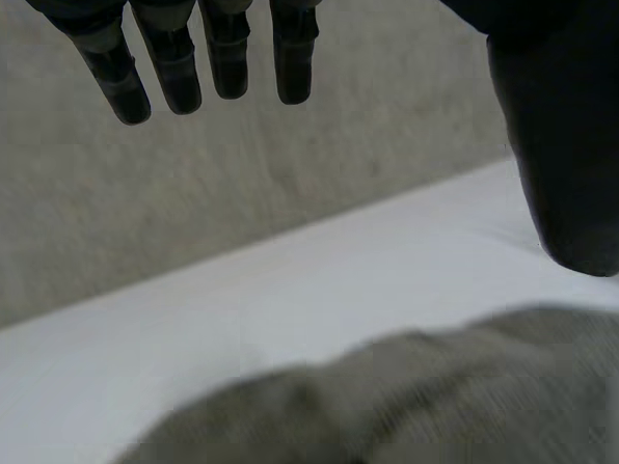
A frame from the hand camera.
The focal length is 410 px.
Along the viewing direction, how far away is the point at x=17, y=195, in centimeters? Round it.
About 59 cm.
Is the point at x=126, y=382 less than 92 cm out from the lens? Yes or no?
Yes.
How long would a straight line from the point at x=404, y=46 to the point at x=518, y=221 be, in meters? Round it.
About 0.38 m.
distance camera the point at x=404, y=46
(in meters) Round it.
About 0.75 m.
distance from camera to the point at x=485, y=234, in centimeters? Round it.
About 58 cm.
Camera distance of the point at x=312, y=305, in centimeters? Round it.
About 49 cm.
